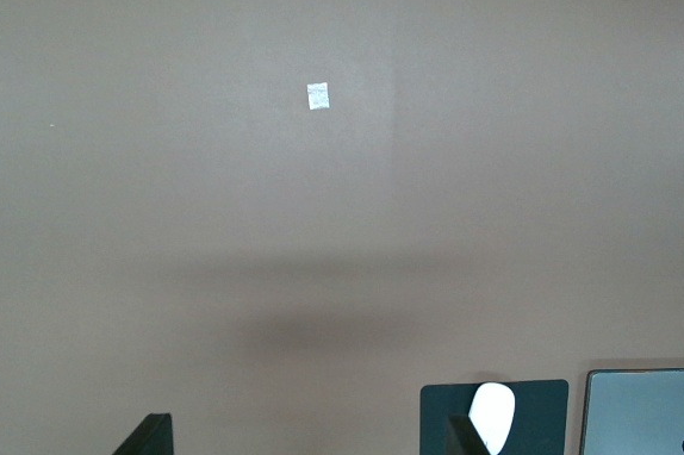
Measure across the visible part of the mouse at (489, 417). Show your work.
True size: about 5.9 cm
Edges: (470, 411), (510, 424)
Size in the image = sqrt((510 - 470)^2 + (424 - 411)^2) = 42 px
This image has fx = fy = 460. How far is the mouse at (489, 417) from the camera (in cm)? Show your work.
Distance from the camera = focal length * true size / size in the image = 460 * 5.9 / 42 = 64.6 cm
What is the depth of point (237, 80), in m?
0.55
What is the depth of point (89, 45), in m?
0.54
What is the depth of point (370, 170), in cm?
57.3
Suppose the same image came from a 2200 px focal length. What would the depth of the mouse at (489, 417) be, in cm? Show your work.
Distance from the camera = focal length * true size / size in the image = 2200 * 5.9 / 42 = 309.0 cm
